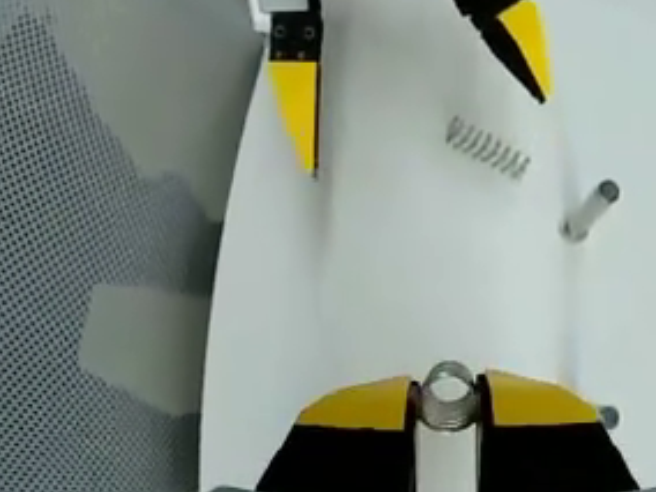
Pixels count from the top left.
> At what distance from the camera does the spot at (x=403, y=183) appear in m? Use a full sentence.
The spot at (x=403, y=183) sits 0.269 m from the camera.
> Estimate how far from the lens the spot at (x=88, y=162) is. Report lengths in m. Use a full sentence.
Judging by eye, the spot at (x=88, y=162) is 0.233 m from the camera.
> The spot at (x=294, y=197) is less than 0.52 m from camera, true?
Yes
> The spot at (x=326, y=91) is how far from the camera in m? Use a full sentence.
The distance from the camera to the spot at (x=326, y=91) is 0.296 m.
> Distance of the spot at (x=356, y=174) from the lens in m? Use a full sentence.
The camera is separated from the spot at (x=356, y=174) by 0.276 m.
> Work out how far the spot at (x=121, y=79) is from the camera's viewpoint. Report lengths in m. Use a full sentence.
From the viewpoint of this photo, the spot at (x=121, y=79) is 0.242 m away.
